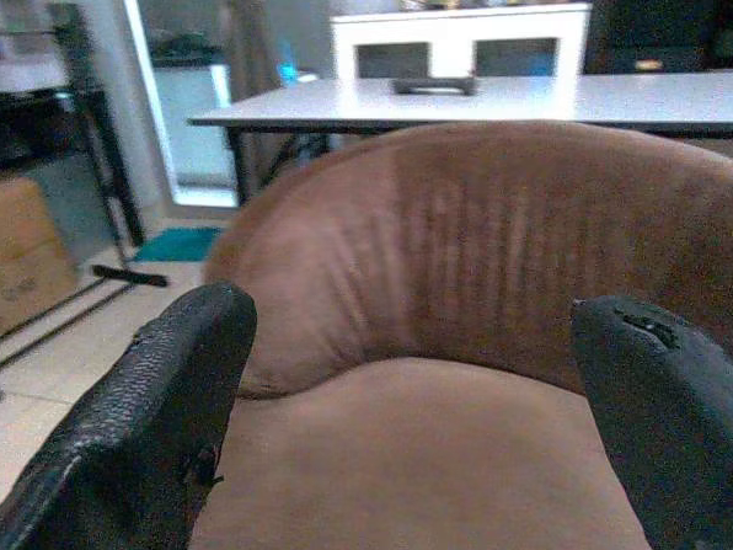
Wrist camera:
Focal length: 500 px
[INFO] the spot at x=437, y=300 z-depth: 771 mm.
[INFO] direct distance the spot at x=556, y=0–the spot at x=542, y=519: 1458 mm.
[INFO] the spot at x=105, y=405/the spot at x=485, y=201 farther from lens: The spot at x=485, y=201.
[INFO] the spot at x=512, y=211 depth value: 723 mm.
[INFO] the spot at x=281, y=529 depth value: 531 mm.
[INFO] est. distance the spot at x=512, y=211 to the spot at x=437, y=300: 174 mm.
